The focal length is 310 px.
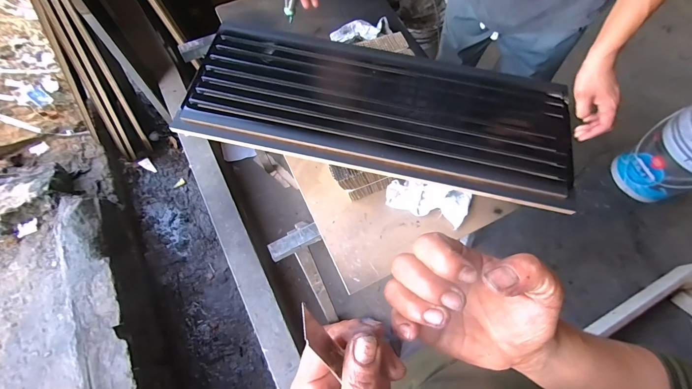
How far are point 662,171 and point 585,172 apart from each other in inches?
10.46

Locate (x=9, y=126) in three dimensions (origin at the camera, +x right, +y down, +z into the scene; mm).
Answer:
(-1616, -325, 1496)

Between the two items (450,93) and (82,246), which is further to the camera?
(82,246)

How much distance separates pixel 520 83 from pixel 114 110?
5.323 ft

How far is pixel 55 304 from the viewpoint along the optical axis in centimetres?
108.7

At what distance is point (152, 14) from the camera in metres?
1.283

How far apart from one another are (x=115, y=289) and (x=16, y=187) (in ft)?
2.196

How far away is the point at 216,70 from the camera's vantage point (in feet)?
2.321

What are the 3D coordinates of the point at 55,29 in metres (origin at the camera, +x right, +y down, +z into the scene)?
(-0.999, -0.567, 1.073)

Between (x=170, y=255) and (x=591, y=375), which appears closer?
(x=591, y=375)

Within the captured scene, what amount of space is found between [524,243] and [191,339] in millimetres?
1488

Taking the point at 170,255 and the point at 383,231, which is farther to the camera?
the point at 170,255

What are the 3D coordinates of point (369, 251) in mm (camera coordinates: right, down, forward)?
(57, 136, 743)

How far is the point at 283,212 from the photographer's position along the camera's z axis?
4.562 feet

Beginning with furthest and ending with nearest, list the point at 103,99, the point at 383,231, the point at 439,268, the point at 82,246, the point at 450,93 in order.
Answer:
1. the point at 103,99
2. the point at 82,246
3. the point at 383,231
4. the point at 450,93
5. the point at 439,268

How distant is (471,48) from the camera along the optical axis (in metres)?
0.952

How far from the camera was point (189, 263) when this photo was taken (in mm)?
1468

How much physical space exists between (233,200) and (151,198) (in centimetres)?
71.4

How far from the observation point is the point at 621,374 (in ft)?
0.765

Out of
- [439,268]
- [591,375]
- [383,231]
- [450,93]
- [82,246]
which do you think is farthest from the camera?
[82,246]

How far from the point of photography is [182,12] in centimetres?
164.5

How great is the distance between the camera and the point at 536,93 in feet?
2.356

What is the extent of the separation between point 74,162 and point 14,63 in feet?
2.711
